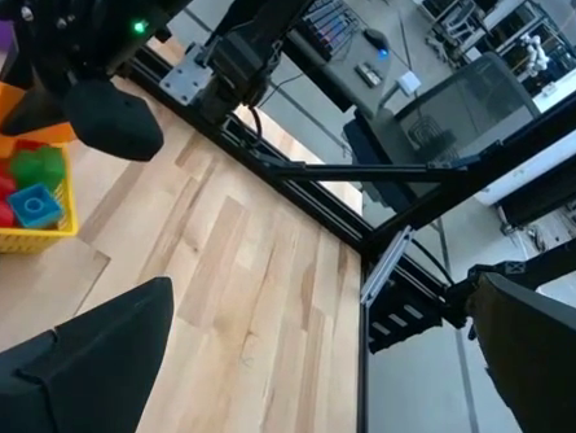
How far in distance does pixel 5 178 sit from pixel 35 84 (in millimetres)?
93

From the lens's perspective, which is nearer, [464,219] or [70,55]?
[70,55]

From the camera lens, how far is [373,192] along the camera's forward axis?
2.065 meters

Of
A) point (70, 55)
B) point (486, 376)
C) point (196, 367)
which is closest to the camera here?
point (70, 55)

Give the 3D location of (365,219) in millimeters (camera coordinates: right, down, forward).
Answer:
(147, 6, 800)

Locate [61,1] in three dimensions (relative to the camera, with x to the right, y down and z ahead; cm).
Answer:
(-13.3, -12.6, 24.2)

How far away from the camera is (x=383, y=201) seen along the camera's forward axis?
6.653ft

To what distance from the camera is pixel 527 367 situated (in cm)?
8.4

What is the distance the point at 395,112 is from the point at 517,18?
3196 mm

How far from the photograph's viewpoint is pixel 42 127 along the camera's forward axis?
1.015 feet

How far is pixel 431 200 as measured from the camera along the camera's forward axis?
66.9 cm

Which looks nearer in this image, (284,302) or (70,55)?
(70,55)

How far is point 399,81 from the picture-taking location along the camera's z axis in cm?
195.2

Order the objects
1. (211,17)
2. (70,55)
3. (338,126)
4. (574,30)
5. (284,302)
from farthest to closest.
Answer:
(574,30) → (338,126) → (211,17) → (284,302) → (70,55)

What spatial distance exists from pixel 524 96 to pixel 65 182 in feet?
6.673

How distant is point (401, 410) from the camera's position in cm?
189.6

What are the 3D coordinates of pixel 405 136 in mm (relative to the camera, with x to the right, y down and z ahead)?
(616, -417, 2202)

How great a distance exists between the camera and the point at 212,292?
497 mm

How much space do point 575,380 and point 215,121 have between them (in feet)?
2.036

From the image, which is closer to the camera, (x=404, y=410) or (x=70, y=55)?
(x=70, y=55)

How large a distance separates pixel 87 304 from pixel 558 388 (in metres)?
0.398

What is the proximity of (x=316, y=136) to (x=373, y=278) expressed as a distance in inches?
88.76

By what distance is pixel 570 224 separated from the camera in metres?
4.860
